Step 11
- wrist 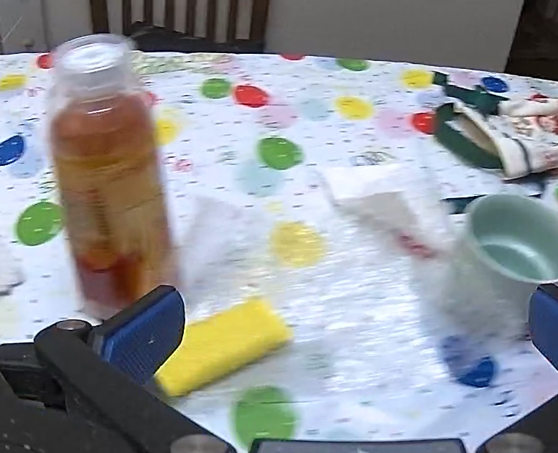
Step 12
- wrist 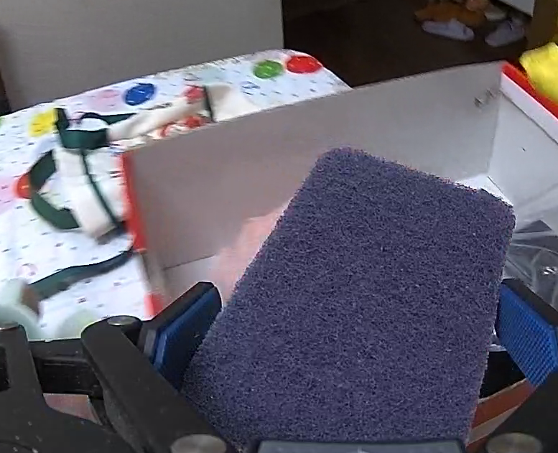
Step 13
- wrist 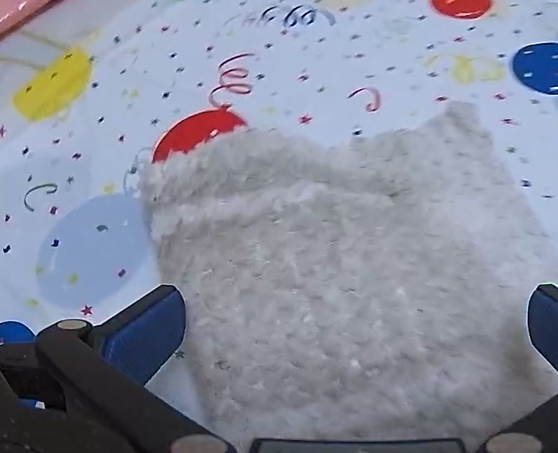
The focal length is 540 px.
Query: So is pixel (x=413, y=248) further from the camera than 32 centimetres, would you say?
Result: No.
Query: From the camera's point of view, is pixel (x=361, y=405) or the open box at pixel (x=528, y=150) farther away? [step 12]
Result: The open box at pixel (x=528, y=150).
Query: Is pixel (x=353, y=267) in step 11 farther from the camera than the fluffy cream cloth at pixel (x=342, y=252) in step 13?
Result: Yes.
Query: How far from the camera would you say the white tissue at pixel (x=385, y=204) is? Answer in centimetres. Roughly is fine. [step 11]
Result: Approximately 44 centimetres.
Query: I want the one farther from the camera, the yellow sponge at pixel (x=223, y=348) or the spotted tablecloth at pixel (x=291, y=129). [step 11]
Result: The spotted tablecloth.
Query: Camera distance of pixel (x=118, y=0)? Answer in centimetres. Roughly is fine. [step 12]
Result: Approximately 110 centimetres.
